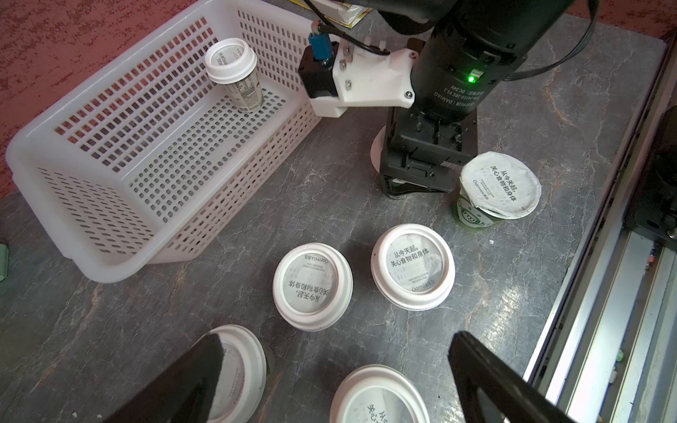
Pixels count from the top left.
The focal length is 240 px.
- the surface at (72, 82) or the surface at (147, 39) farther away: The surface at (72, 82)
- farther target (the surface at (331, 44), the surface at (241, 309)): The surface at (241, 309)
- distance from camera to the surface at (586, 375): 224mm
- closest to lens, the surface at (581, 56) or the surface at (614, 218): The surface at (614, 218)
